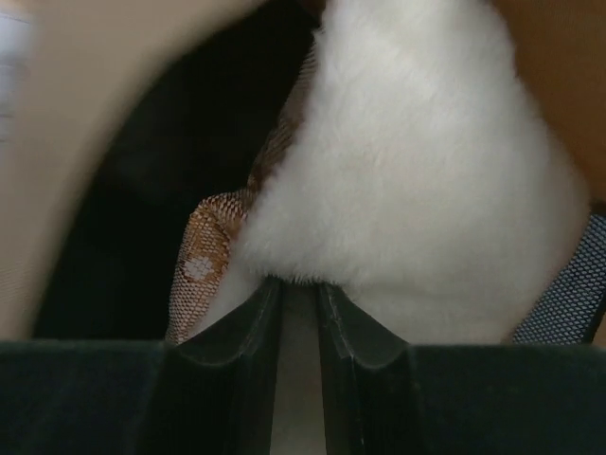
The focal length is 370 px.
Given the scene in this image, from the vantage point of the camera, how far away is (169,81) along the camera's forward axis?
16.2 centimetres

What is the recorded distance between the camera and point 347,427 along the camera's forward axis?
0.204 ft

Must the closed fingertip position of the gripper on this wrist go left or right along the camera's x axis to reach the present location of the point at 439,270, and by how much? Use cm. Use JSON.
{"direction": "right", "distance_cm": 6.0}

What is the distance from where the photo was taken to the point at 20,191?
13.8cm

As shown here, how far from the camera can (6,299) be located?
143 mm

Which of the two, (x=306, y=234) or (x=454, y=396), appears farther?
(x=306, y=234)

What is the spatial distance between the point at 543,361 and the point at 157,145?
0.544 ft

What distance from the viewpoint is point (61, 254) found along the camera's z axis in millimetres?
152

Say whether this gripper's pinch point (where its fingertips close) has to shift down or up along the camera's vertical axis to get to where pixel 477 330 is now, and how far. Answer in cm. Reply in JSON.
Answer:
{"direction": "down", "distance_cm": 2.7}

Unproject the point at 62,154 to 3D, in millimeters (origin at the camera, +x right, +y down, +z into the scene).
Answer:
(-94, -30, 143)

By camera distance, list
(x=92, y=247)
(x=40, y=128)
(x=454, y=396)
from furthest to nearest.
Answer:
(x=92, y=247), (x=40, y=128), (x=454, y=396)

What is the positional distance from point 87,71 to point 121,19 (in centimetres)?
2.5

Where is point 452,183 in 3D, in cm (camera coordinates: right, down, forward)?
(6.2, -2.0, 15.5)

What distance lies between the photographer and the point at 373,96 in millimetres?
144

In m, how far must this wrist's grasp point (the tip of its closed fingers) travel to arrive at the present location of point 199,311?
0.045

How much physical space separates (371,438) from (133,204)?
15.0cm

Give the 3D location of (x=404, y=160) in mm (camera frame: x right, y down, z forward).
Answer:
(40, -28, 148)

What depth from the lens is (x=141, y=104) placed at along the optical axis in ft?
0.516

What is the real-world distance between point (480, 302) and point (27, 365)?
17.7cm

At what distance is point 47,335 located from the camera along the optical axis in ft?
0.507

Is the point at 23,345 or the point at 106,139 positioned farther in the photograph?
the point at 106,139

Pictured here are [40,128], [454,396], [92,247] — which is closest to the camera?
[454,396]

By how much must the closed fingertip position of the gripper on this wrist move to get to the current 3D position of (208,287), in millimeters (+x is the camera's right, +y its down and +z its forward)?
(-38, 4, 6)

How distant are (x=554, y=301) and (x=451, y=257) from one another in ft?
0.555

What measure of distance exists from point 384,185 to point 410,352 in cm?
11.9

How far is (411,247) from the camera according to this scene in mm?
151
